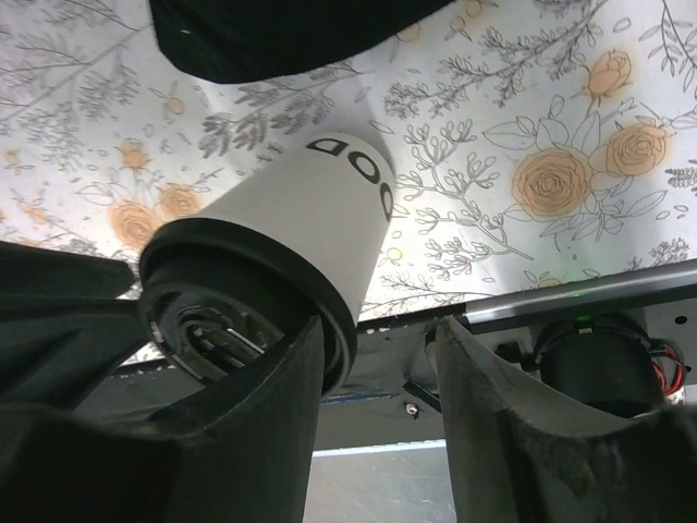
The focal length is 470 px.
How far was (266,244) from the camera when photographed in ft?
0.483

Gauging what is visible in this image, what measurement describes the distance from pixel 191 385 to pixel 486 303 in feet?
0.866

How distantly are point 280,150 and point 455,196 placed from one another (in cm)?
10.0

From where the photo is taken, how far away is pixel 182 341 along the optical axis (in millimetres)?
166

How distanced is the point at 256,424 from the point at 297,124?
0.679ft

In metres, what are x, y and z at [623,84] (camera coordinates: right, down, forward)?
(0.124, -0.080, 0.204)

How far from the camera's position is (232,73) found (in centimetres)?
22.8

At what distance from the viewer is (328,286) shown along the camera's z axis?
0.492 feet

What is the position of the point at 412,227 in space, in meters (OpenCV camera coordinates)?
(0.037, -0.020, 0.272)

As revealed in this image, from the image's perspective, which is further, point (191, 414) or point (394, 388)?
point (394, 388)

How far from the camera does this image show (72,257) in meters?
0.197

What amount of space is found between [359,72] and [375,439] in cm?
28.6

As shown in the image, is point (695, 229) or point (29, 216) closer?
point (695, 229)

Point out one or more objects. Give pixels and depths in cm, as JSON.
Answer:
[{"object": "cup", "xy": [297, 233], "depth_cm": 15.7}]

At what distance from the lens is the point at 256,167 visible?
27.6 centimetres

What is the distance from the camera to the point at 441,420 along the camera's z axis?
35.2cm

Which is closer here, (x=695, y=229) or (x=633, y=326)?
(x=695, y=229)

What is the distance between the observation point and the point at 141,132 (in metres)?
0.283
